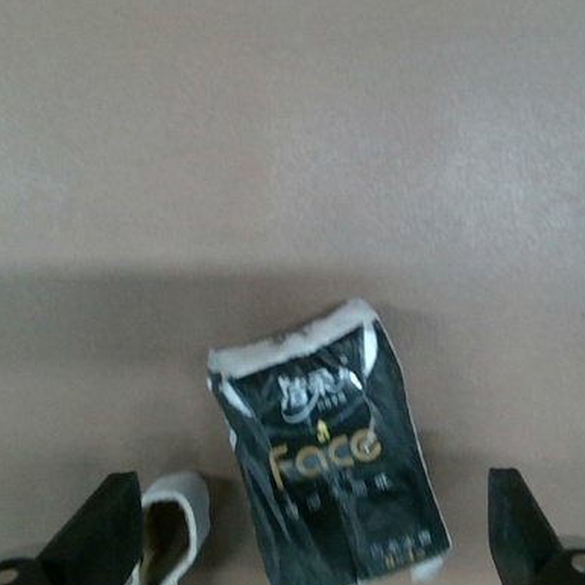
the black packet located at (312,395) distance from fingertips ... 3.2 centimetres
